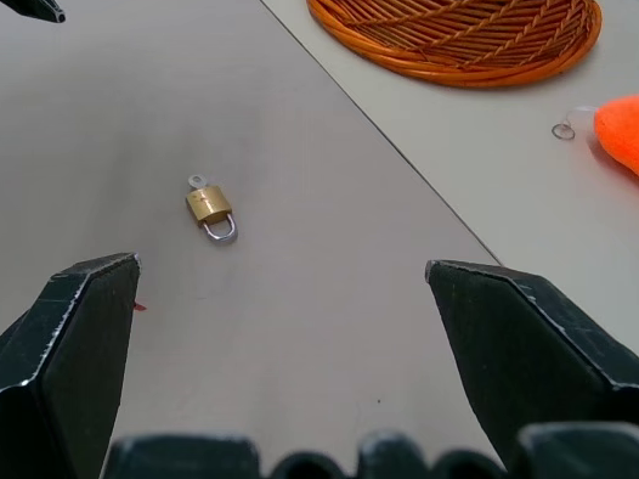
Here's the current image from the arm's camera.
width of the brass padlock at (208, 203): 2.2 centimetres.
